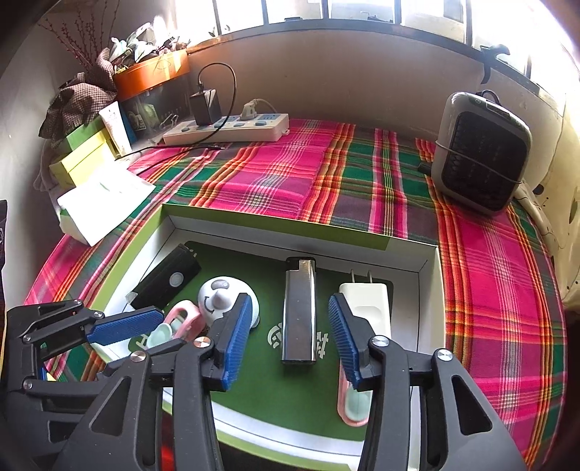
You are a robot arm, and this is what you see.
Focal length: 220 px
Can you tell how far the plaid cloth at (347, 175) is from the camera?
Maybe 25.2 centimeters.
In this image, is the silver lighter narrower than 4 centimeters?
yes
